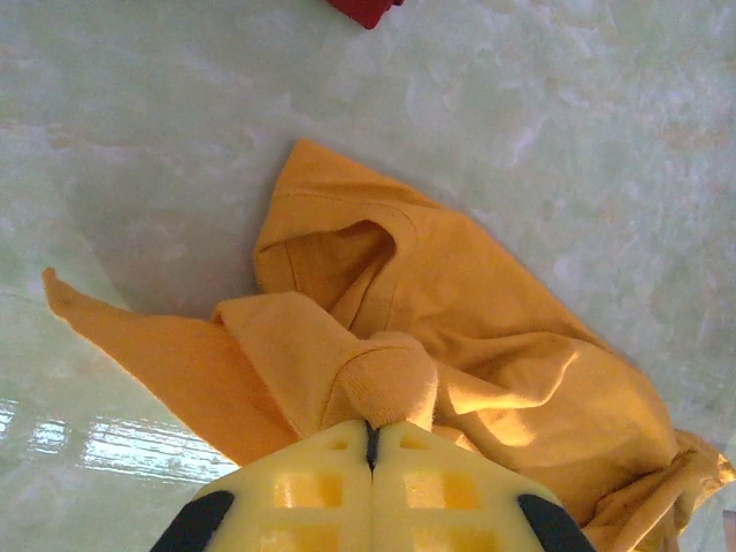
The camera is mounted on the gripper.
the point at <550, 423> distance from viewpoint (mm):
332
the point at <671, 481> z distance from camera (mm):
397
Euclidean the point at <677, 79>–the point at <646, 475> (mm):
336
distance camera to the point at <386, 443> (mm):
79
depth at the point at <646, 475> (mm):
403
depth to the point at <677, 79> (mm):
343
